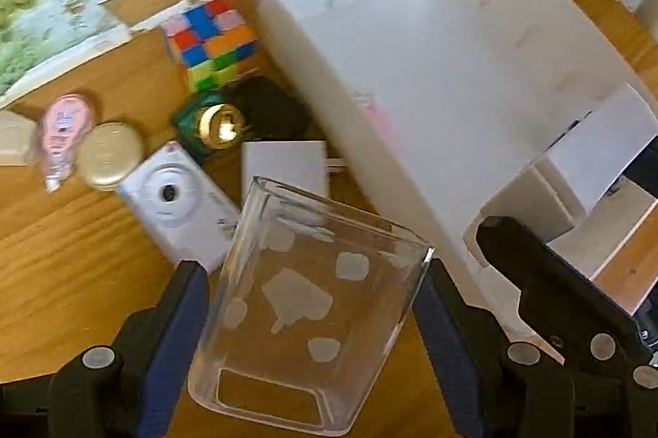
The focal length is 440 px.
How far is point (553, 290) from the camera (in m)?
0.09
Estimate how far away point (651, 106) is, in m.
0.29
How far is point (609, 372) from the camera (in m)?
0.07
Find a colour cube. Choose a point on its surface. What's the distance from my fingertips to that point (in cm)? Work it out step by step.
Where the fingertips would meet: pixel (305, 271), depth ≈ 13.1 cm
Colour cube: pixel (211, 40), depth ≈ 31.1 cm
Ahead = object depth − fingertip depth = 31.1 − 13.1 = 18.0 cm
Right of the fingertips ≈ -6.9 cm
Down from the fingertips ≈ -11.9 cm
Straight-line distance = √(ahead² + right² + down²) = √(18.0² + (-6.9)² + (-11.9)²) = 22.7 cm
